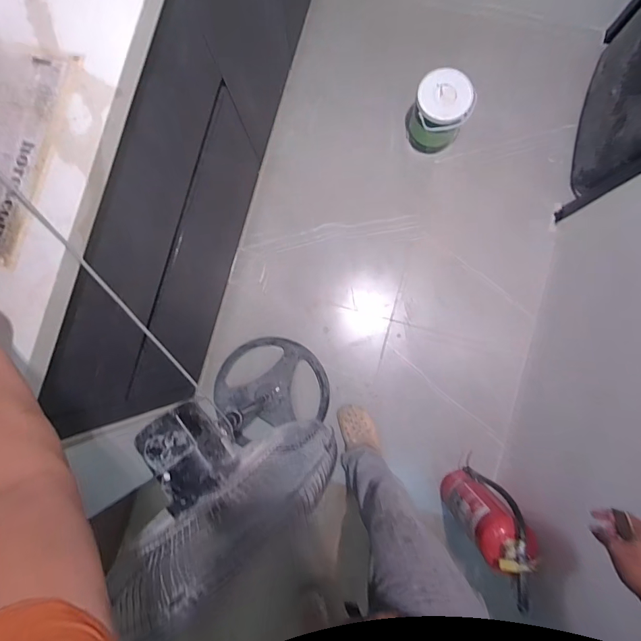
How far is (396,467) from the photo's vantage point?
1377 millimetres

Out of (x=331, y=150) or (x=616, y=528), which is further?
(x=331, y=150)

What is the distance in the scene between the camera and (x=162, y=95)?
27.22 inches

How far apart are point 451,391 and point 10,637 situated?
1316 millimetres

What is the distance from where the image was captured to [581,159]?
1324 mm

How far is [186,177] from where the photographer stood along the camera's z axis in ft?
2.957

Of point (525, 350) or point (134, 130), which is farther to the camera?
point (525, 350)

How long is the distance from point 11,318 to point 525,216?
1.621m

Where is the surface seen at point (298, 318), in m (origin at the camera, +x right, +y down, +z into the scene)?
(-0.081, -0.006, 1.409)

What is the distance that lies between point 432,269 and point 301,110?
75.9 cm

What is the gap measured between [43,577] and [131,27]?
2.308 ft

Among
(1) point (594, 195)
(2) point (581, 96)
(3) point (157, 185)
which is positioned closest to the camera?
(3) point (157, 185)

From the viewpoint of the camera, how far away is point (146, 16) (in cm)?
59.2

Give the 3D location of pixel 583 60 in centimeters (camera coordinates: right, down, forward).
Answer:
(101.7, -100.4, 148.0)

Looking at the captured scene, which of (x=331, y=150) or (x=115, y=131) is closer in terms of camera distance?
(x=115, y=131)

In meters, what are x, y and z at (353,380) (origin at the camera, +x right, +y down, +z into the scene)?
(0.119, 0.217, 1.392)

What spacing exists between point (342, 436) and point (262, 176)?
97.1 cm

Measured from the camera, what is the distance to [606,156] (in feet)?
3.863

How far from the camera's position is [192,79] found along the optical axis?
2.629 feet

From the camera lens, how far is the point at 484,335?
134.0 cm

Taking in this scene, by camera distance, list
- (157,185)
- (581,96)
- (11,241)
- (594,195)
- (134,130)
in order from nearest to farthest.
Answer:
(11,241) < (134,130) < (157,185) < (594,195) < (581,96)

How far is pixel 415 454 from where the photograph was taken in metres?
1.351

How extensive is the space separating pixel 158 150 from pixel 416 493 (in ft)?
4.220
